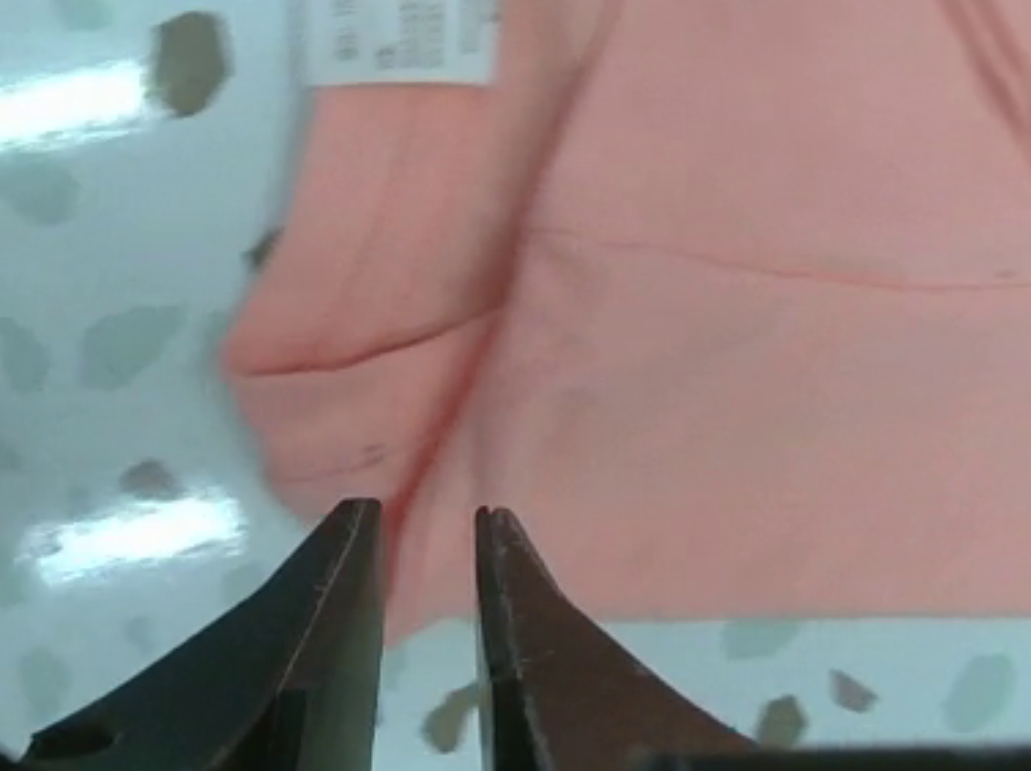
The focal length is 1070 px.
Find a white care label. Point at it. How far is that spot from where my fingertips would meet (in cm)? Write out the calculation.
Where the fingertips would meet: at (426, 524), depth ~ 14.8 cm
White care label: at (397, 9), depth ~ 19.2 cm
Forward = object depth - fingertip depth = 19.2 - 14.8 = 4.4 cm
Right of the fingertips ~ -0.8 cm
Down from the fingertips ~ -8.5 cm
Total distance = sqrt(forward**2 + right**2 + down**2) = sqrt(4.4**2 + (-0.8)**2 + (-8.5)**2) = 9.6 cm
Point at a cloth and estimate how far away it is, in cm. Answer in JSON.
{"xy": [871, 258], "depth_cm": 21.6}
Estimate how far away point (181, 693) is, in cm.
8.2
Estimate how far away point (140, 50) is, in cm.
18.8
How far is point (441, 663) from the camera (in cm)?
22.3
